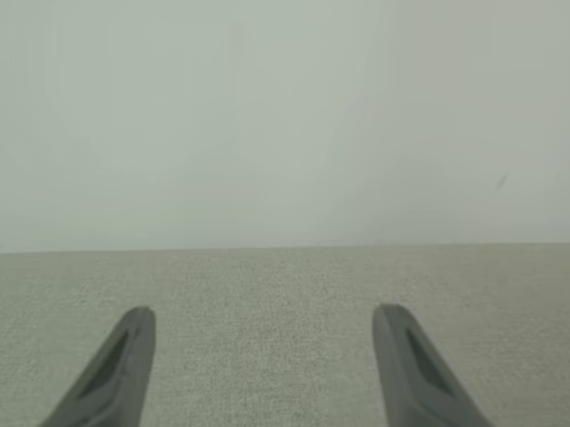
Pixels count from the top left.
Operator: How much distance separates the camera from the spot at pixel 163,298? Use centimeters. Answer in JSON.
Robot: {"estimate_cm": 33.2}
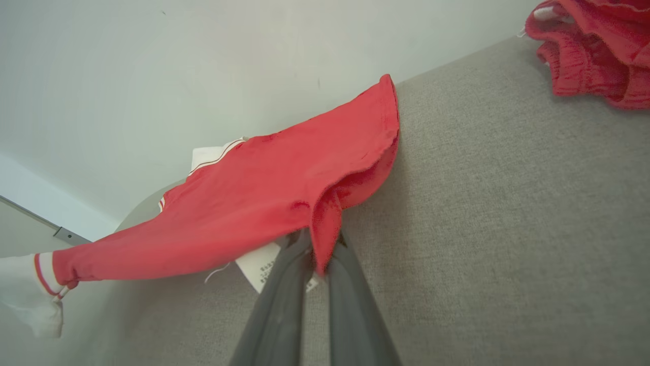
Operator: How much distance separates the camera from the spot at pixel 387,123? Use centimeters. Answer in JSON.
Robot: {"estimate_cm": 25.8}
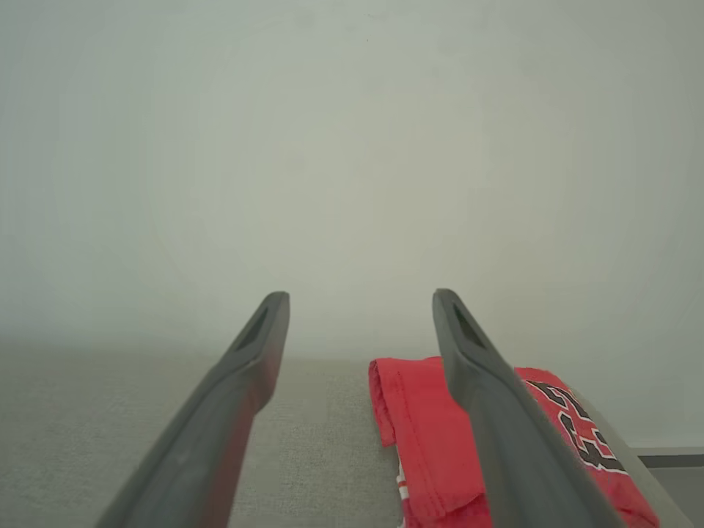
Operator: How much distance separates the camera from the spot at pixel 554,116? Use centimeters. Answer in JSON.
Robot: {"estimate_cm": 48.1}
